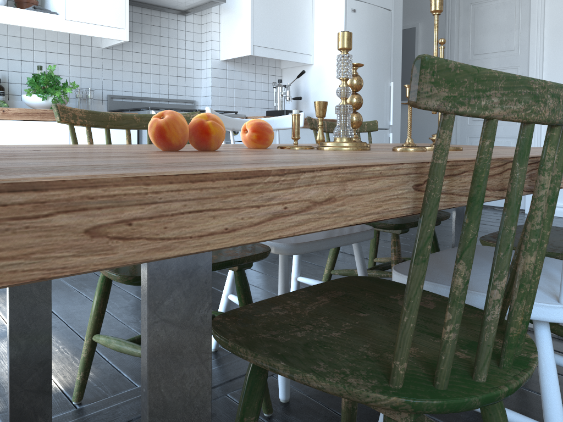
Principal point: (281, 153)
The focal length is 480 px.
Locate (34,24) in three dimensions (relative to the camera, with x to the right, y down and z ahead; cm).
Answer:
(-136, -71, 267)

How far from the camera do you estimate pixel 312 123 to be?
6.38 feet

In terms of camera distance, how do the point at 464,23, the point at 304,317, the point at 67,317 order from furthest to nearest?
1. the point at 464,23
2. the point at 67,317
3. the point at 304,317

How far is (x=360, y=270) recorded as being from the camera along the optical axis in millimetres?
1642

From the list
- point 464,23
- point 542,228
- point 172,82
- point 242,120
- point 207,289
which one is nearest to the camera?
point 207,289

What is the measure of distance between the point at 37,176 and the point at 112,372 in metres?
1.43

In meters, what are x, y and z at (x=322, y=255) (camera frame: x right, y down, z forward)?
(0.26, 0.64, 3.03)

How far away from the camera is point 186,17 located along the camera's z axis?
3720mm

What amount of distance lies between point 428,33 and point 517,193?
5.50 m

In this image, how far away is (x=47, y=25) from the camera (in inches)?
107

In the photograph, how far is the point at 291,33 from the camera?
375 cm

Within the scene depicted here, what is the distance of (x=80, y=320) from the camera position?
1938 millimetres

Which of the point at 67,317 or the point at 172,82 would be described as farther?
the point at 172,82

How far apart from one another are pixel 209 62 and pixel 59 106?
251 cm

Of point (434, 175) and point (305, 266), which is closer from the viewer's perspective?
point (434, 175)

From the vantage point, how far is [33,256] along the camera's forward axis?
289mm

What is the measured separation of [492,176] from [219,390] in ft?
3.58

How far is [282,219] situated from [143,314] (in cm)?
20

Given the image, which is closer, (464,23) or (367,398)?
(367,398)

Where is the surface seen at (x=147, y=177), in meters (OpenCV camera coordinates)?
(-0.09, 0.02, 0.34)

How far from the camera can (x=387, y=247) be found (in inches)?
129

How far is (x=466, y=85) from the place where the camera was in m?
0.48

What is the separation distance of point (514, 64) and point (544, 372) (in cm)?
469
